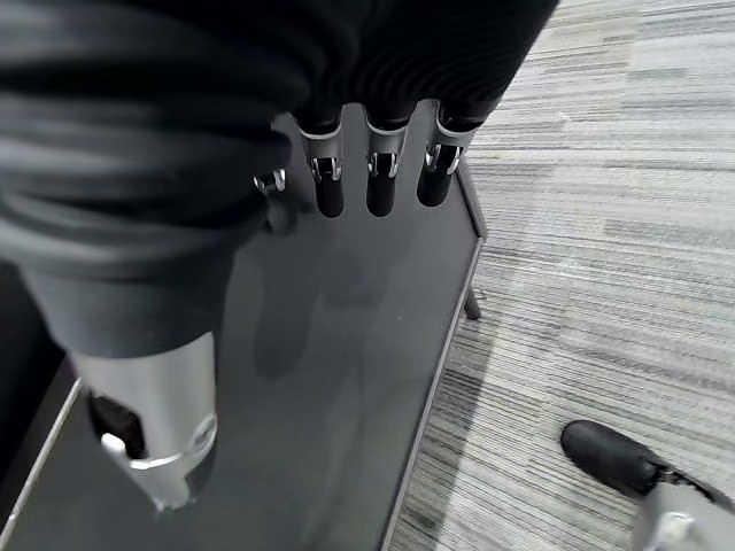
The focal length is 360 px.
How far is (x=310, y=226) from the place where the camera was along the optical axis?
0.20 meters

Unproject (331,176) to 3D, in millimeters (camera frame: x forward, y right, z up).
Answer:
(160, -8, 52)

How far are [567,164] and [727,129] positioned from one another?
0.787 ft

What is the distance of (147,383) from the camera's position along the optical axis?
66mm

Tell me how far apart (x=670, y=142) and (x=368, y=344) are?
0.72m

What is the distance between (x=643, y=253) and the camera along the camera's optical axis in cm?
59.5

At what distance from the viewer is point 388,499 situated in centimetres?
34.6

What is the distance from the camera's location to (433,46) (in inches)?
2.75

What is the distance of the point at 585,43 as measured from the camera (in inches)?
30.18

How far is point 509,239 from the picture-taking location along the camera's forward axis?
710mm

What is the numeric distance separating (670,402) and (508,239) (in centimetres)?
36.0

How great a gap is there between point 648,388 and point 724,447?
0.11m

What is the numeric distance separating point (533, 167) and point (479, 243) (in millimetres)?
416

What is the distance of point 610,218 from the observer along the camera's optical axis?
63.6cm

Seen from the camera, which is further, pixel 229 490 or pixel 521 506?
pixel 521 506

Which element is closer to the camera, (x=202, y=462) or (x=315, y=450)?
(x=202, y=462)

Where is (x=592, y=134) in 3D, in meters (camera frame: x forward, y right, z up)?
(0.699, 0.468, 0.306)

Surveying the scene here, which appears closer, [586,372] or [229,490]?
[229,490]

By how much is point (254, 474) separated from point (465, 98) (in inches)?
7.62

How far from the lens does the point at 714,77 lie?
62.3 cm

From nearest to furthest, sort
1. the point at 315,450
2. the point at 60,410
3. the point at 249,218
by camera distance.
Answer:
the point at 249,218, the point at 60,410, the point at 315,450

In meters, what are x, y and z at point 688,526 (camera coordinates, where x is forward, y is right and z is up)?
(0.372, 0.357, -0.247)

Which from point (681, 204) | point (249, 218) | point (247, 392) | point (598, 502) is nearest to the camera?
point (249, 218)
